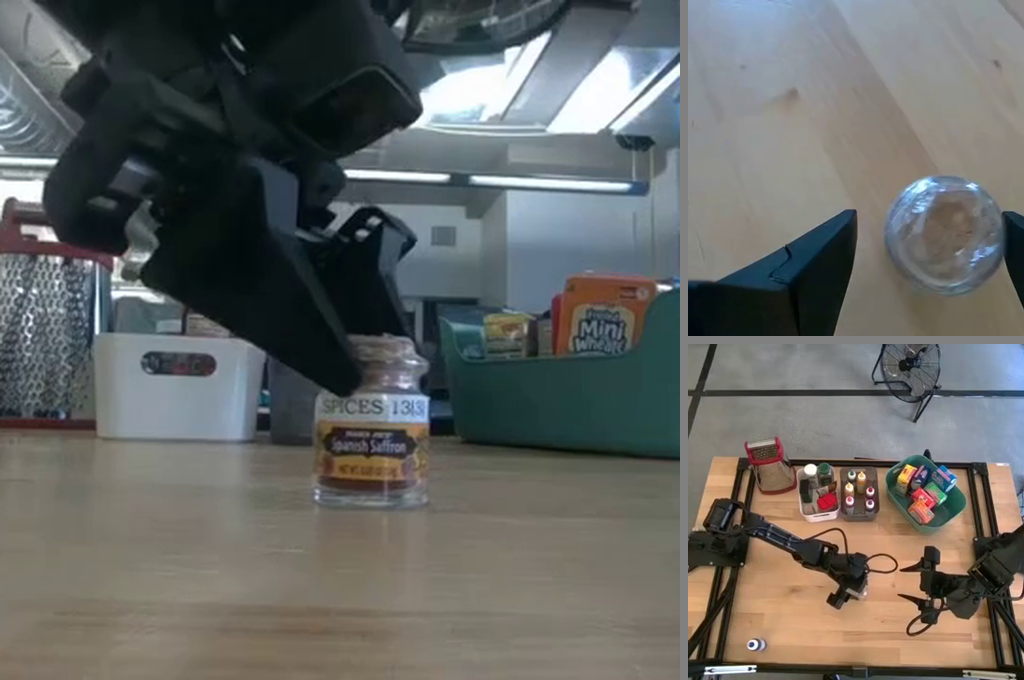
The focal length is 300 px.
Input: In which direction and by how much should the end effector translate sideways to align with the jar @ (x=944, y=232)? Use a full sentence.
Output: Measured left/right from the fingertips, the jar @ (x=944, y=232) sits 0.3 centimetres to the right.
